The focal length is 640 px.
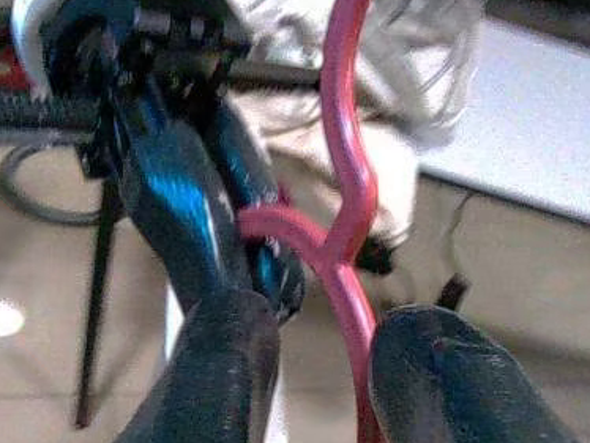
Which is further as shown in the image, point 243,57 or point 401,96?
point 401,96

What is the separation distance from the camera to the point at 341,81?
10.3 centimetres

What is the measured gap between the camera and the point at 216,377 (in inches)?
2.76

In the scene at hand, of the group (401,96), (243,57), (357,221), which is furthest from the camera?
(401,96)

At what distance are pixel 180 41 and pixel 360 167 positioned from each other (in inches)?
2.98

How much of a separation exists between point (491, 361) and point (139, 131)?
0.105 m

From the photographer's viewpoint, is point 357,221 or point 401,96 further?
point 401,96

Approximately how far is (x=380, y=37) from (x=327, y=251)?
24.65 inches

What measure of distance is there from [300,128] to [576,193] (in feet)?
1.117

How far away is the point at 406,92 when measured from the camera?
74.9 cm

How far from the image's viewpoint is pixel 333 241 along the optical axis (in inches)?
4.41

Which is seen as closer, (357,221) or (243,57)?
(357,221)

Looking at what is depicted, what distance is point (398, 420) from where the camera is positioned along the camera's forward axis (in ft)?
0.288

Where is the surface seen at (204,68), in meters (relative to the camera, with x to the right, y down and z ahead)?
(-0.024, -0.039, 0.167)

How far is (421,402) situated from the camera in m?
0.077

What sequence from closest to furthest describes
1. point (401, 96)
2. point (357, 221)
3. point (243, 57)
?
point (357, 221) < point (243, 57) < point (401, 96)

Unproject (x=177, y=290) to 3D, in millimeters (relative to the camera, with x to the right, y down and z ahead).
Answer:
(-26, 15, 138)

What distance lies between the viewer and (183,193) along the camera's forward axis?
0.457 feet

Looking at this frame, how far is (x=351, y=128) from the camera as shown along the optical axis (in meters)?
0.107

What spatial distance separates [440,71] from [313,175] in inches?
8.22

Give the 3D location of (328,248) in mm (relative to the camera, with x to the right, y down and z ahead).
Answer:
(6, 5, 112)

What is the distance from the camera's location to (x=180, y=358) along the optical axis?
3.00 inches
